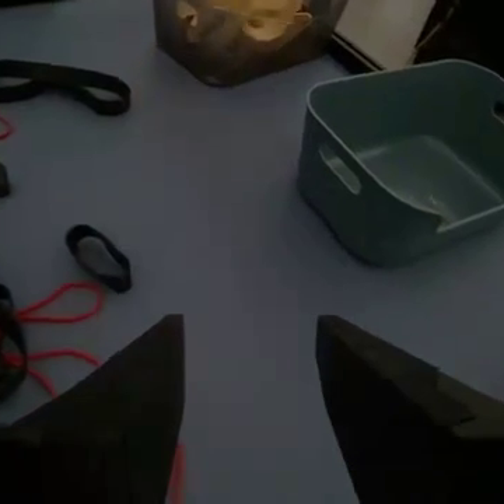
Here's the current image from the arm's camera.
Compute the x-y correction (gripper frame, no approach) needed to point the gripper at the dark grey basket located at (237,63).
Right by 1.2 cm, then up by 7.5 cm.
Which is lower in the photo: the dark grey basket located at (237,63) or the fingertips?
The fingertips.
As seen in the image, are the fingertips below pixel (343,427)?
No.
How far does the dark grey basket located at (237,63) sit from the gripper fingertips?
41.4 cm.
